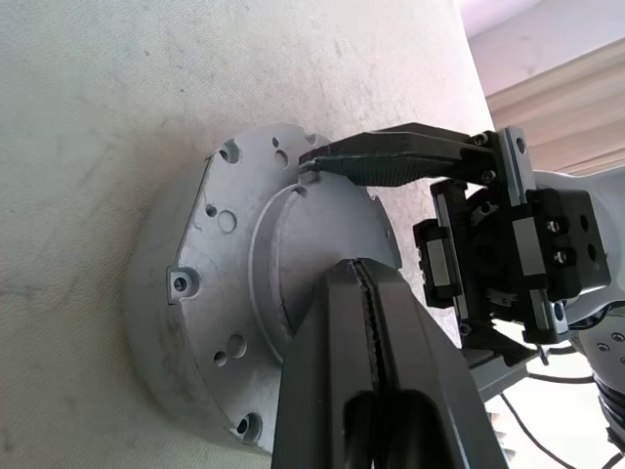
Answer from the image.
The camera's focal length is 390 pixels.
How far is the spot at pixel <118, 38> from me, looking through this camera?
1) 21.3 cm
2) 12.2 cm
2) 12.2 cm
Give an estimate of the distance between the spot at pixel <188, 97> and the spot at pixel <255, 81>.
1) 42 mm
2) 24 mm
1) 42 mm
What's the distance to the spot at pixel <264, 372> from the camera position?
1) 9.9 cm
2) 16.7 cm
1) 9.9 cm
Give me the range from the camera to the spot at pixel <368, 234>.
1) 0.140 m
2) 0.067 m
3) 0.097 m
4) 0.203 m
1) 0.140 m
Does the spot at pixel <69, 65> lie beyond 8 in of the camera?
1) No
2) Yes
1) No
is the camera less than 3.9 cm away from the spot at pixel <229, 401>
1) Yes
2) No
2) No
